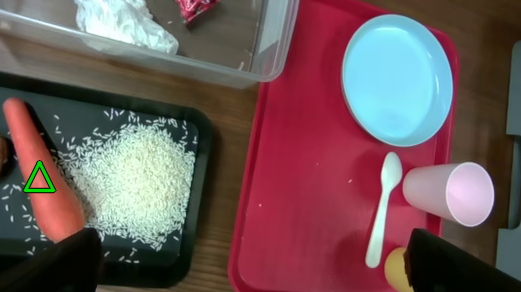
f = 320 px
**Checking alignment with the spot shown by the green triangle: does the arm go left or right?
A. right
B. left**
B.

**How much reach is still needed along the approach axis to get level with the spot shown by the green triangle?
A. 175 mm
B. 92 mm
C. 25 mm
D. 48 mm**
A.

